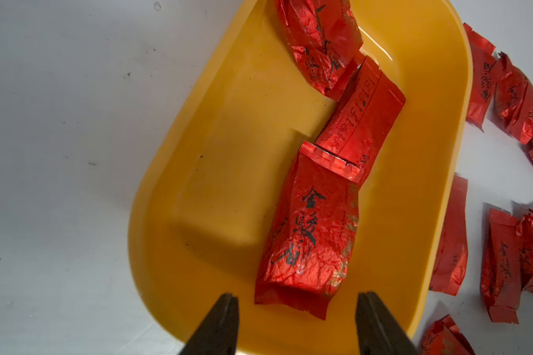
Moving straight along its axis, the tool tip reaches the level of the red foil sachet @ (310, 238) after 6 centimetres.
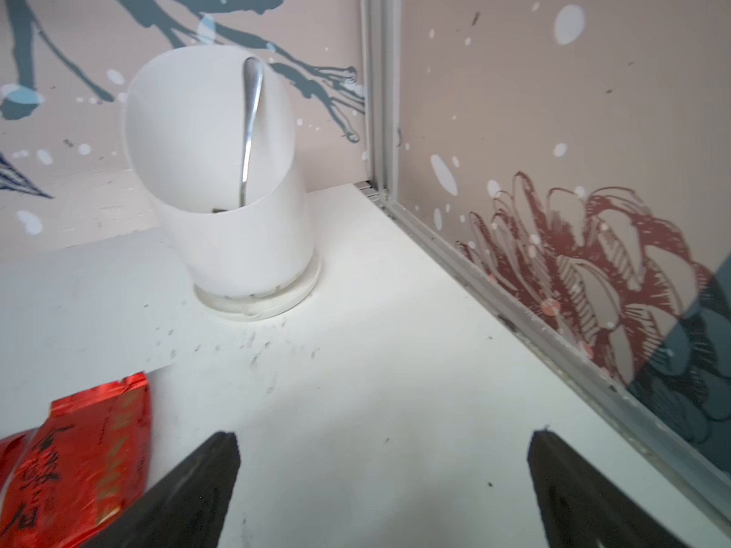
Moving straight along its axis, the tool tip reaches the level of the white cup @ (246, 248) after 15 centimetres.
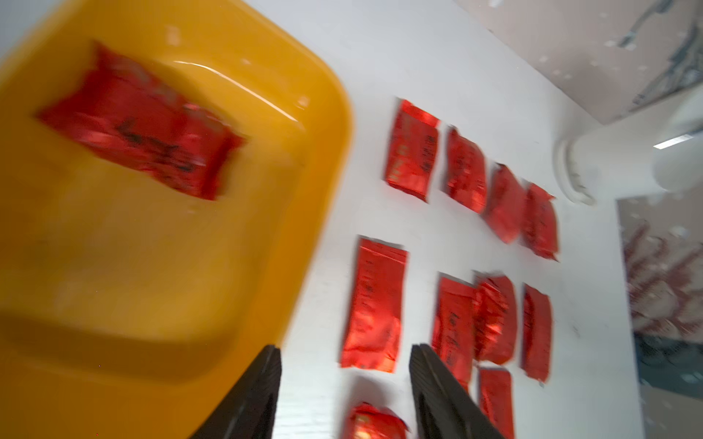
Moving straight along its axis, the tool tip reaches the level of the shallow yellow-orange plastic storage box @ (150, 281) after 7 centimetres.
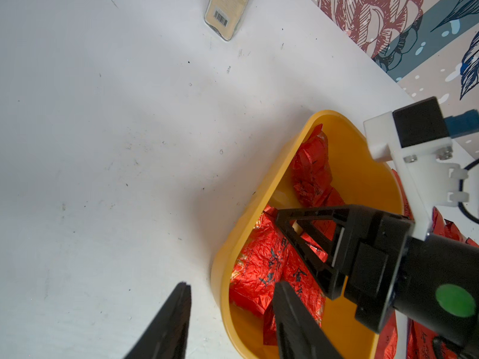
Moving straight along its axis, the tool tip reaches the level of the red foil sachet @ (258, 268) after 7 centimetres.
